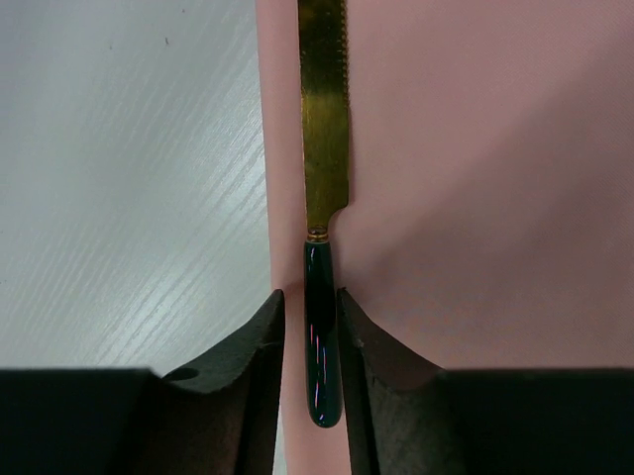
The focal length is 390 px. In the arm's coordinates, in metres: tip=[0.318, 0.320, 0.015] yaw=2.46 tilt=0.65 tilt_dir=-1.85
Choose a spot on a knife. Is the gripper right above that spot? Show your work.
Knife: at (324, 148)
Spot straight below the gripper: (310, 292)
Offset right in the image ≈ 0.006 m
Offset up in the image ≈ 0.054 m
Image right, in the arm's axes = (cos(yaw), sin(yaw)) = (cos(2.46), sin(2.46)) = (-0.777, 0.630)
Image up, in the arm's axes = (-sin(yaw), cos(yaw)) = (-0.630, -0.777)
Move = offset right * image right + offset up * image up = 0.006 * (-0.777, 0.630) + 0.054 * (-0.630, -0.777) = (-0.039, -0.038) m
Target = tip + move = (0.318, 0.320) + (-0.039, -0.038) = (0.279, 0.282) m
Length of the move = sqrt((-0.039)^2 + (-0.038)^2) = 0.054 m
Lined up (within 0.02 m)? 0.054 >= 0.02, so no
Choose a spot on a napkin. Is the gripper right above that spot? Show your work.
Napkin: at (475, 198)
Spot straight below the gripper: (310, 292)
Offset right in the image ≈ 0.056 m
Offset up in the image ≈ 0.039 m
Image right, in the arm's axes = (cos(yaw), sin(yaw)) = (cos(2.46), sin(2.46)) = (-0.777, 0.630)
Image up, in the arm's axes = (-sin(yaw), cos(yaw)) = (-0.630, -0.777)
Move = offset right * image right + offset up * image up = 0.056 * (-0.777, 0.630) + 0.039 * (-0.630, -0.777) = (-0.068, 0.005) m
Target = tip + move = (0.318, 0.320) + (-0.068, 0.005) = (0.250, 0.325) m
Length of the move = sqrt((-0.068)^2 + 0.005^2) = 0.068 m
Lined up (within 0.02 m)? 0.068 >= 0.02, so no
